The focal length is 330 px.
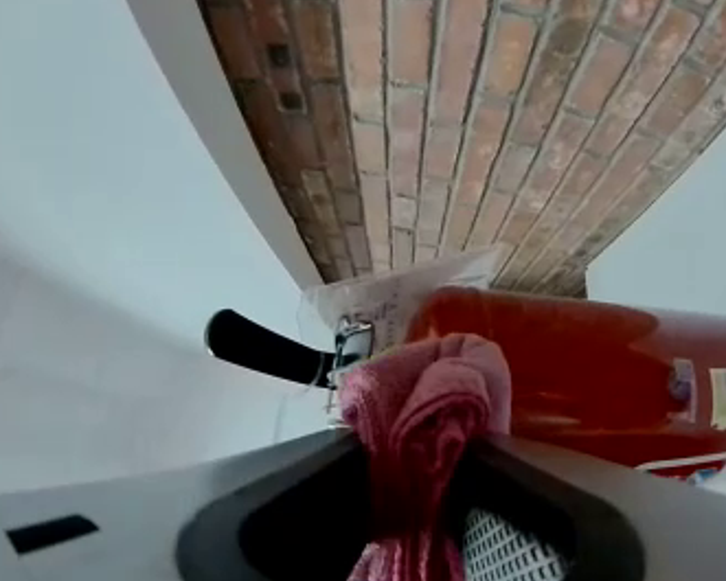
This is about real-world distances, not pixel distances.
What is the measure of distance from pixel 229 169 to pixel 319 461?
0.44 metres

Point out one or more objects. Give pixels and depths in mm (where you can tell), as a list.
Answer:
- red extinguisher (643,378): 124 mm
- labels (720,395)
- pink cloth (424,424): 96 mm

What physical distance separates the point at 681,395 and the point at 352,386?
0.16 metres

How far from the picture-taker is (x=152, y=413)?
8.308 feet

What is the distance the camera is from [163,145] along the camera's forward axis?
1.214 ft

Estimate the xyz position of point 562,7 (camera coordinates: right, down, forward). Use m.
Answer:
(0.197, -0.294, 0.236)

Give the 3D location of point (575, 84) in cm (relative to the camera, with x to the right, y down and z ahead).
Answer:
(25.6, -25.5, 31.3)

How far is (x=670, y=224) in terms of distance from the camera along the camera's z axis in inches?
15.63

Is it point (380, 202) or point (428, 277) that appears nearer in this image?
point (428, 277)

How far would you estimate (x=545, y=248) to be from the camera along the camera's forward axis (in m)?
0.67

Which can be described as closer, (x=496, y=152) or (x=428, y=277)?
(x=428, y=277)

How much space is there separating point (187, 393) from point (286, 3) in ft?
10.23

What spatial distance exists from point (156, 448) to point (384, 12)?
10.700ft

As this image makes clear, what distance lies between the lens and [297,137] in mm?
522

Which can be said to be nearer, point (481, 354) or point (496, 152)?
point (481, 354)

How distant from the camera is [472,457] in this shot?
89 millimetres

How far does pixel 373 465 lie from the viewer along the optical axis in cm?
9.9

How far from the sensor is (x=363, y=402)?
10.1cm
